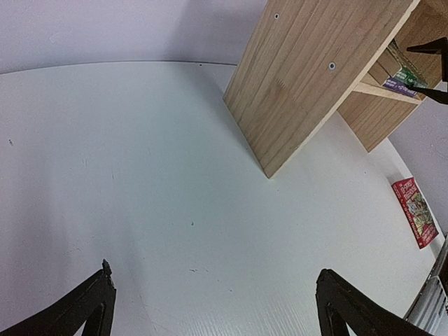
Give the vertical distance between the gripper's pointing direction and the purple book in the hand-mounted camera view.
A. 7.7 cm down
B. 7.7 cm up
B
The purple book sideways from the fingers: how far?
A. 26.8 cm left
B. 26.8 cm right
B
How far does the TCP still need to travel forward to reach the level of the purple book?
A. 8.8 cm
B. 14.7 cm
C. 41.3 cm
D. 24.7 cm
D
